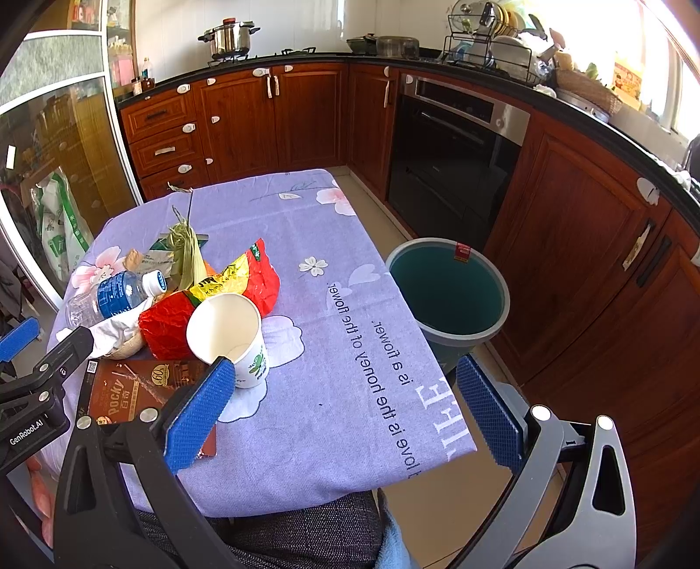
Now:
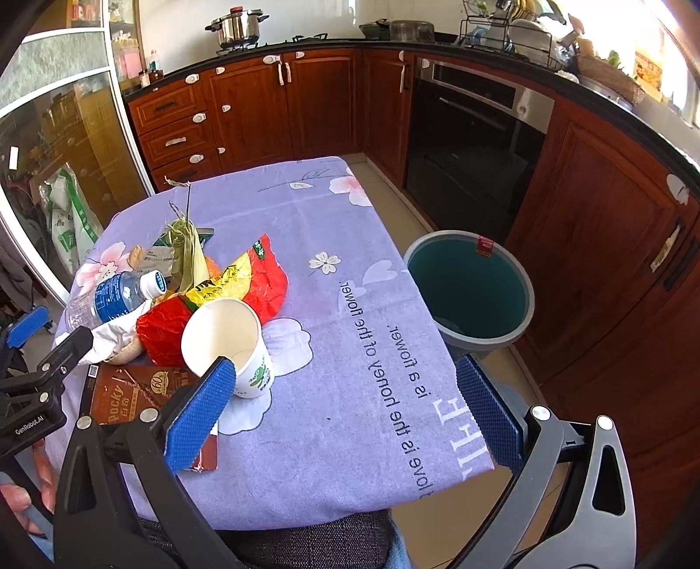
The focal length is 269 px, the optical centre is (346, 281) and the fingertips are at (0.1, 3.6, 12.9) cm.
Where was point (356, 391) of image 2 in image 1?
[345, 379]
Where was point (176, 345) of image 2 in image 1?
[178, 339]
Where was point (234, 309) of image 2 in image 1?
[235, 303]
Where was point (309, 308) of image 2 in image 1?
[300, 307]
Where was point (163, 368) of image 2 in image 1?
[164, 362]
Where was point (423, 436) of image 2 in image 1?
[408, 419]
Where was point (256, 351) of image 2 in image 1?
[255, 340]
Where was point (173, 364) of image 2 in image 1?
[174, 357]
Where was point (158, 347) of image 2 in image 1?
[159, 341]
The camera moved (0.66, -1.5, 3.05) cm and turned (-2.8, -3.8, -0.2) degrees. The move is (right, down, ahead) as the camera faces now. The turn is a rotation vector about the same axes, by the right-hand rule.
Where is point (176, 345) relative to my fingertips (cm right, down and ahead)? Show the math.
Same point in image 1: (178, 339)
Lens distortion: noticeable, but triangulation still works here
Corrected for the turn = (178, 339) rotated by (2.8, 3.8, 0.2) degrees = (203, 323)
Disparity in x = 203 - 176 = 27 px
Pixels from centre = 203 - 346 = -143 px
Depth = (focal length · move right - pixels from centre · move ahead) / disparity = (269 · 0.66 - (-143) · 3.05) / 27 = (177.54 - (-436.15)) / 27 = 613.69 / 27 = 22.7 cm
Right of the camera ≈ -17.2 cm
Down from the camera ≈ 6.5 cm
Offset = (right, down, depth) - fingertips = (-17.2, 6.5, 22.7) - (0.1, 3.6, 12.9) = (-17.3, 2.9, 9.8) cm
Between the fingers? no
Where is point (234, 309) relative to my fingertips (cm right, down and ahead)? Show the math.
Same point in image 1: (235, 303)
Lens distortion: small
Corrected for the turn = (235, 303) rotated by (2.8, 3.8, 0.2) degrees = (256, 289)
Disparity in x = 256 - 234 = 22 px
Pixels from centre = 256 - 346 = -90 px
Depth = (focal length · move right - pixels from centre · move ahead) / disparity = (269 · 0.66 - (-90) · 3.05) / 22 = (177.54 - (-274.5)) / 22 = 452.04 / 22 = 20.5 cm
Right of the camera ≈ -9.1 cm
Down from the camera ≈ 2.2 cm
Offset = (right, down, depth) - fingertips = (-9.1, 2.2, 20.5) - (0.1, 3.6, 12.9) = (-9.2, -1.4, 7.6) cm
Between the fingers? no
